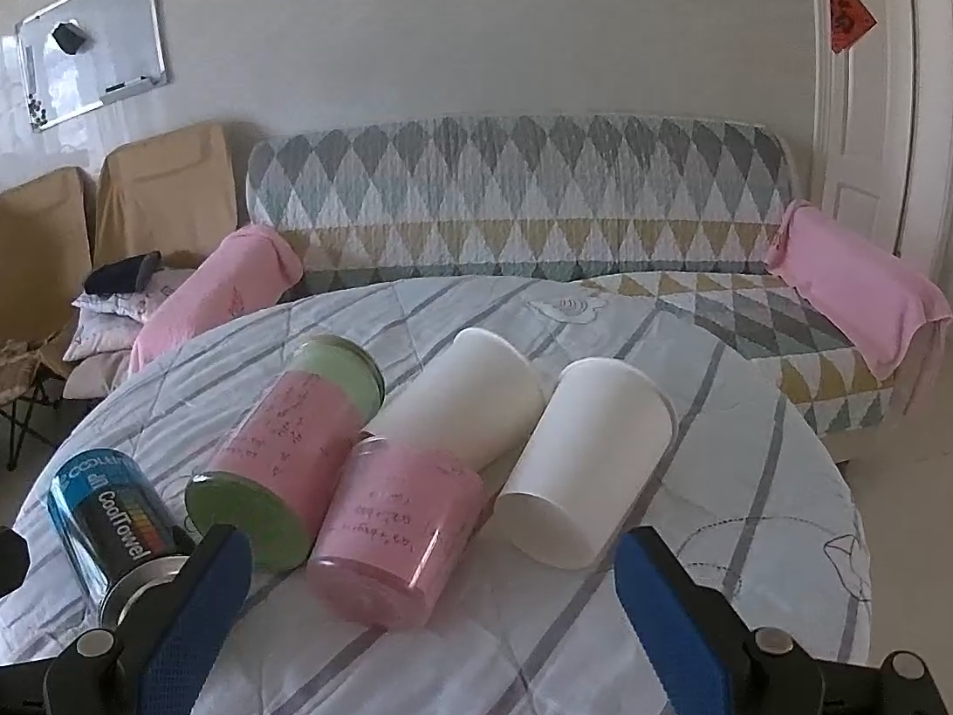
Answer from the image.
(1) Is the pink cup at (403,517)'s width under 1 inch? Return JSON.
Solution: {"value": false}
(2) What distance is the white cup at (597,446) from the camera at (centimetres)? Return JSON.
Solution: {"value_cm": 23.1}
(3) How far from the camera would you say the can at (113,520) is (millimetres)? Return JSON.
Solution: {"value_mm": 207}
